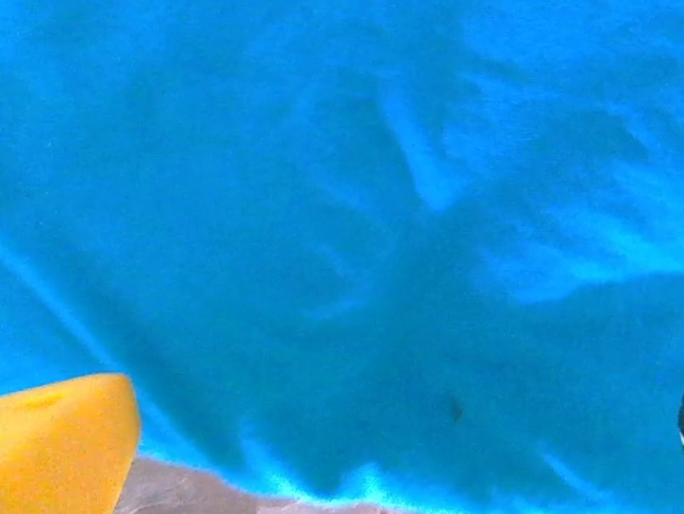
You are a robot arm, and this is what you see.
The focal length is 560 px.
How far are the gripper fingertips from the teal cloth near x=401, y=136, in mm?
58 mm
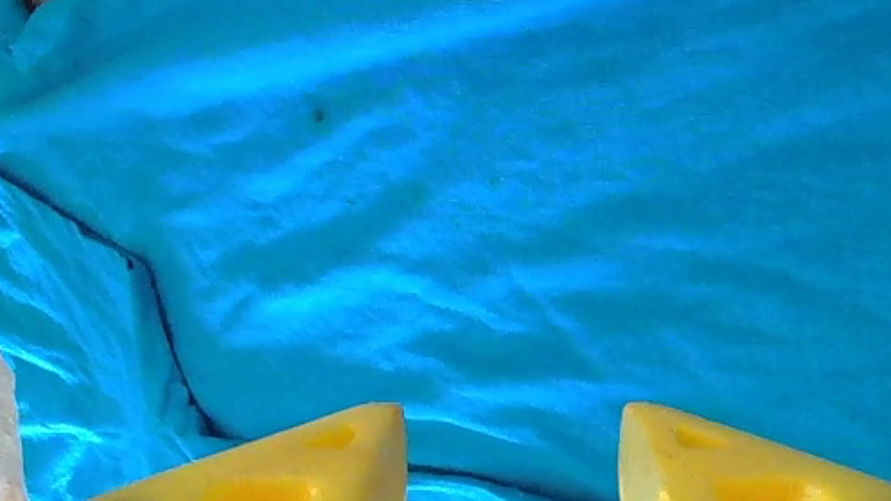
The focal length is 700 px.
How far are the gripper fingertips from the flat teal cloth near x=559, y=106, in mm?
103 mm
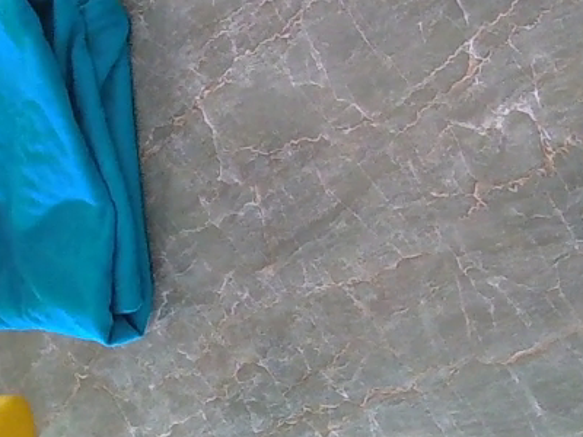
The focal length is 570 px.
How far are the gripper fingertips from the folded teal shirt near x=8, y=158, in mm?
282 mm
